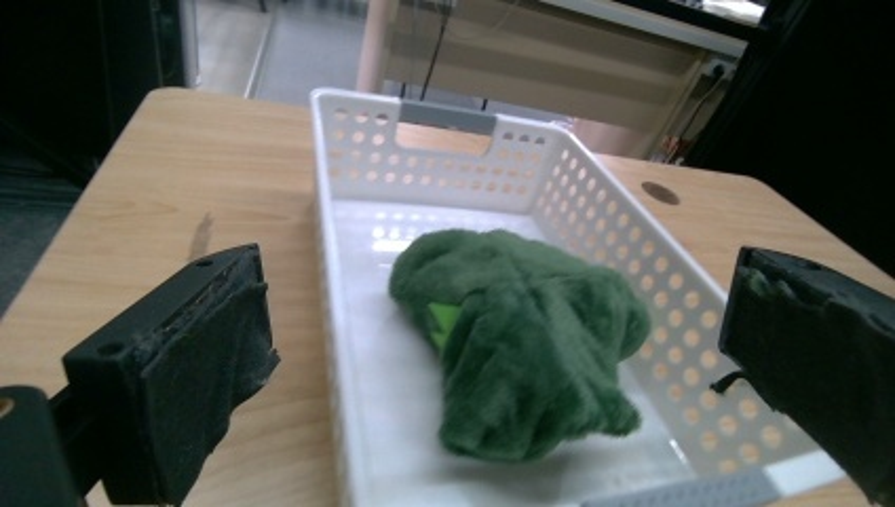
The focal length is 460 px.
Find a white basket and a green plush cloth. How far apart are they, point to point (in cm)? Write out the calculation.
White basket: at (535, 189), depth ≈ 40.7 cm
Green plush cloth: at (532, 317), depth ≈ 21.4 cm
Difference in the image plane ≈ 9.5 cm
Depth difference = 40.7 − 21.4 = 19.3 cm
Distance = √(difference in the image plane² + depth difference²) = √(9.5² + 19.3²) = 21.5 cm
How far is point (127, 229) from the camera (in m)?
0.279
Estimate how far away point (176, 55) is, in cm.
125.6
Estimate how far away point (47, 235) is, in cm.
106.0
